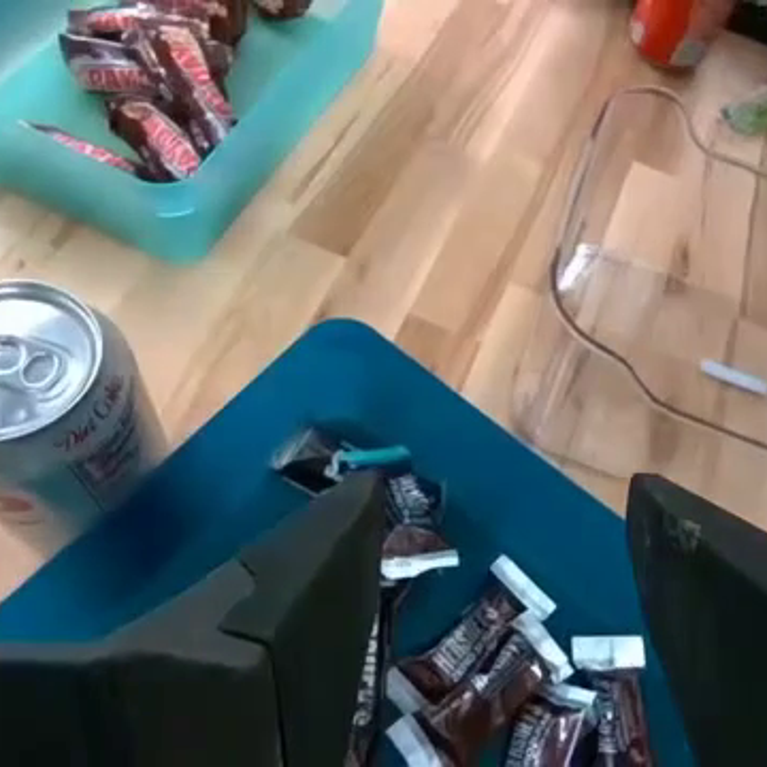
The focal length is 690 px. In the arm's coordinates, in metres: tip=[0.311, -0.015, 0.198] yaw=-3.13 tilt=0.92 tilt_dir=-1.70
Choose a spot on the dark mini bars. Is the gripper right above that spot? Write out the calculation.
Dark mini bars: at (478, 661)
Where the gripper would land: (388, 697)
Error right in the image: about 0.037 m
Error up in the image: about 0.014 m
Image right, in the arm's axes = (cos(yaw), sin(yaw)) = (cos(-3.13), sin(-3.13)) = (-1.000, -0.012)
Image up, in the arm's axes = (-sin(yaw), cos(yaw)) = (0.012, -1.000)
Move = error right * image right + error up * image up = 0.037 * (-1.000, -0.012) + 0.014 * (0.012, -1.000) = (-0.037, -0.014) m
Target = tip + move = (0.311, -0.015) + (-0.037, -0.014) = (0.274, -0.029) m
Length of the move = sqrt((-0.037)^2 + (-0.014)^2) = 0.040 m
Lined up (within 0.02 m)? 0.040 >= 0.02, so no
